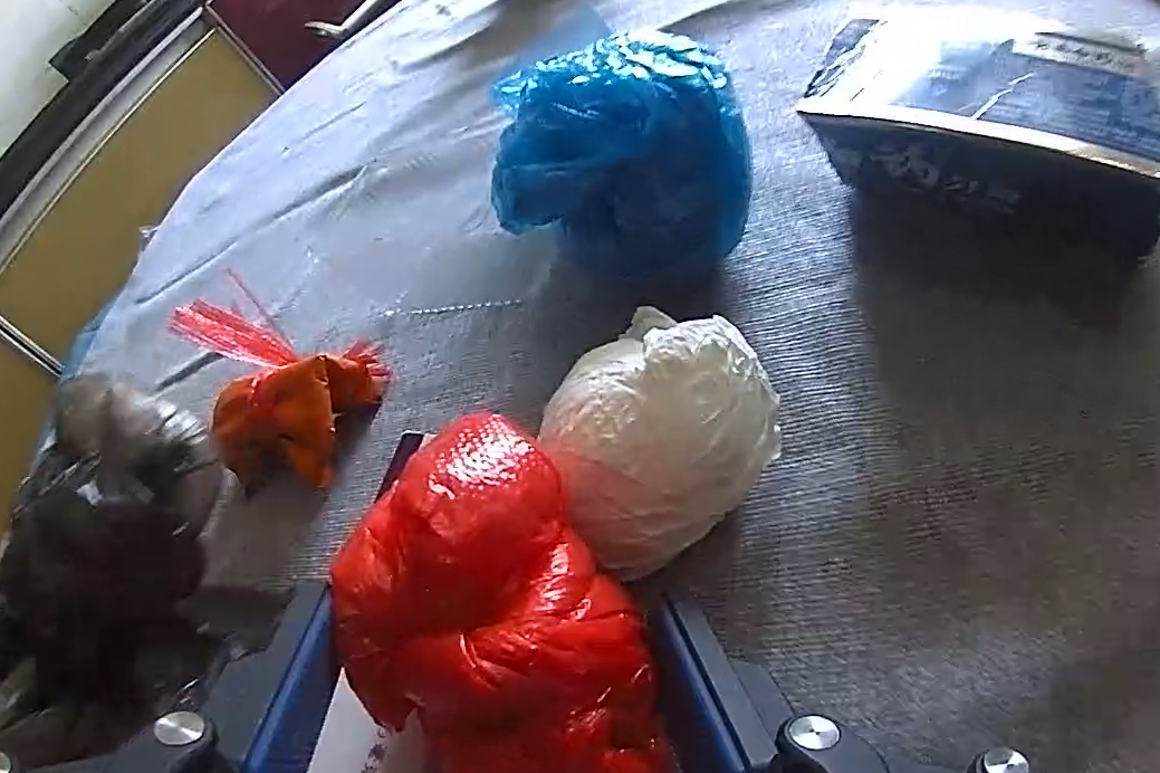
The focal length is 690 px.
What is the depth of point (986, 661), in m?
0.089
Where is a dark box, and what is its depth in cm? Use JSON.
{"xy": [997, 132], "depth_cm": 9.9}
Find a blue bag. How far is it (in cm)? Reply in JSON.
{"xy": [623, 154], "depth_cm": 14.6}
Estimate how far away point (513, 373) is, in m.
0.196
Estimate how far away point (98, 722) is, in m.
0.175
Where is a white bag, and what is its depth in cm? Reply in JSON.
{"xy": [662, 445], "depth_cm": 11.6}
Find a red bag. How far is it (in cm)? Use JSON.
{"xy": [495, 635], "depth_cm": 9.9}
